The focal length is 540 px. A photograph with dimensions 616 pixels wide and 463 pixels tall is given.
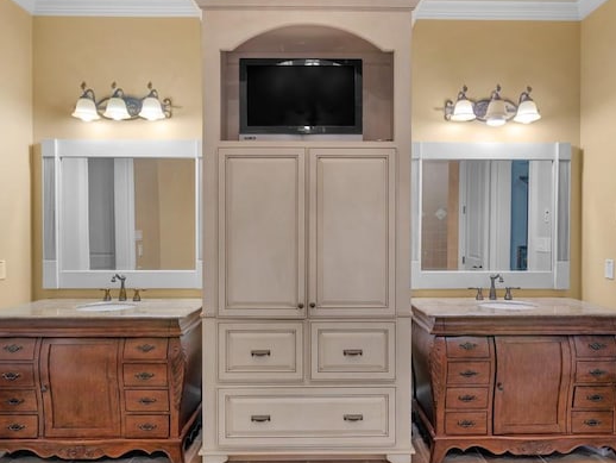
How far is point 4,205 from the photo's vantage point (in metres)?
3.10

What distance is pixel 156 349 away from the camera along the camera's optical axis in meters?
2.74

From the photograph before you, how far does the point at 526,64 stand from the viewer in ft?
11.4

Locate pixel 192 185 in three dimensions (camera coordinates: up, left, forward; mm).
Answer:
(291, 729, 3381)

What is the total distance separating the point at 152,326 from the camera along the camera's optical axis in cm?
275

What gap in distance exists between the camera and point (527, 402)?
279 cm

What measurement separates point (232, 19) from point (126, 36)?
3.29 feet

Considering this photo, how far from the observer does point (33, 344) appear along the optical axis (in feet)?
8.98

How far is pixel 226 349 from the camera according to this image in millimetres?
2776

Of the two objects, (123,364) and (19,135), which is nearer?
(123,364)

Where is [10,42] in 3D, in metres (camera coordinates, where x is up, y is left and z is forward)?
(1.11, 1.75, 3.16)

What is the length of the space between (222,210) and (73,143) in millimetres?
1277

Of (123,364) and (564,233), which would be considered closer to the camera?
(123,364)

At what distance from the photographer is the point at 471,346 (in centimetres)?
277

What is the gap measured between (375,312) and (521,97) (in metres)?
1.73

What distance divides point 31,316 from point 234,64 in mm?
1751

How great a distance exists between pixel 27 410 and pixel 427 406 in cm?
213

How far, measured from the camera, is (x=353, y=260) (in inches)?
110

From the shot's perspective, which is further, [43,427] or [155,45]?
[155,45]

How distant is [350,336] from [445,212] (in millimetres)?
1109

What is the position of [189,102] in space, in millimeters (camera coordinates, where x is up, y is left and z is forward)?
(812, 749, 3410)
